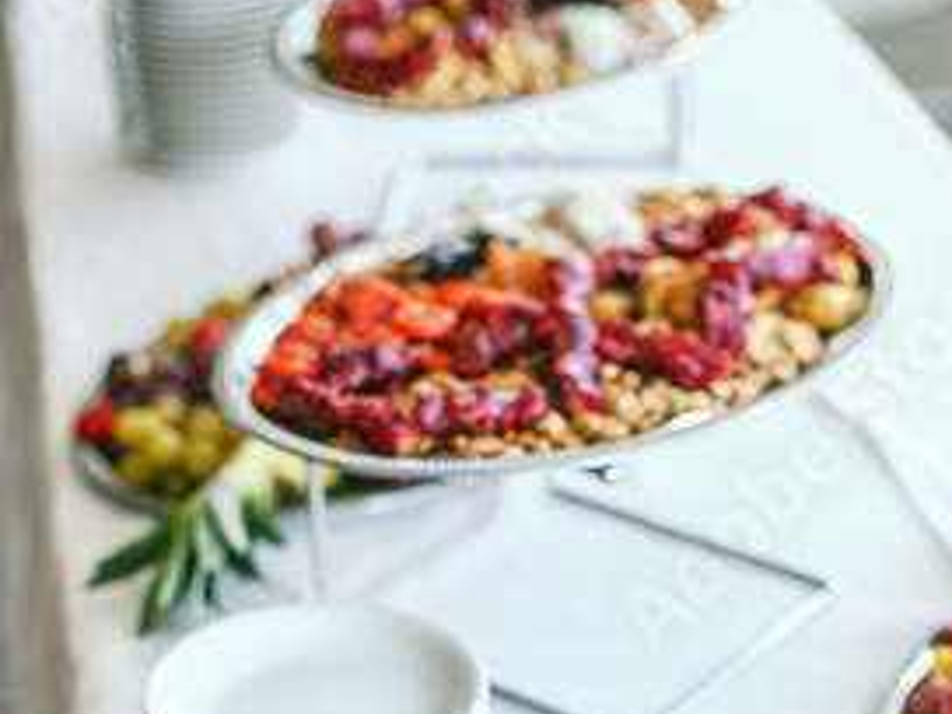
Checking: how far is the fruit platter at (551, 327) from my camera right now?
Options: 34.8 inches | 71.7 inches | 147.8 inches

71.7 inches

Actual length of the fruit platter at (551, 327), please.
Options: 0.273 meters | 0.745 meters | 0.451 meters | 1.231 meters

0.451 meters

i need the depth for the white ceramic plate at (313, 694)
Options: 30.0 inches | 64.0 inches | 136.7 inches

64.0 inches

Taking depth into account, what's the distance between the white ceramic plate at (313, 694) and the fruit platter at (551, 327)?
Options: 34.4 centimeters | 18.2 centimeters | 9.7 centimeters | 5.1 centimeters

34.4 centimeters

